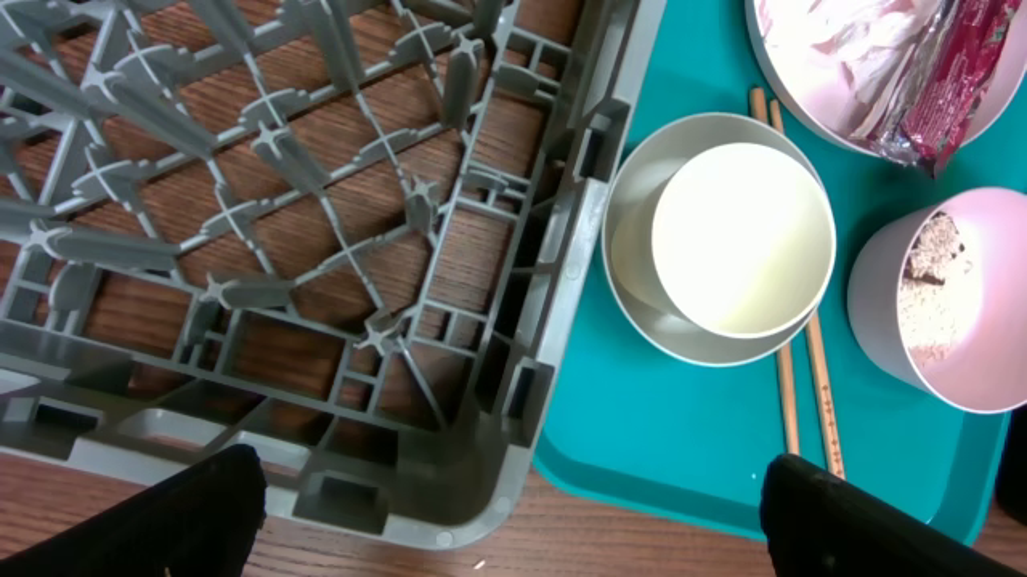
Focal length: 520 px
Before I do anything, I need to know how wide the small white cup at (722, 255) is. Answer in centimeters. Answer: The small white cup at (722, 255): about 7.9 cm.
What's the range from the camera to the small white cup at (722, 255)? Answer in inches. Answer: The camera is 8.0 in from the small white cup at (722, 255).
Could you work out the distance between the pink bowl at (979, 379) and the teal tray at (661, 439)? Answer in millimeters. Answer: 188 mm
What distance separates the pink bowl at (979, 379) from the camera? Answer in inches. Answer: Around 11.7 in.
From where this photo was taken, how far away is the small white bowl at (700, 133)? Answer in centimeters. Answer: 24.4 cm.
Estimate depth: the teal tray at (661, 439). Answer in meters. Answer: That's 0.290 m.
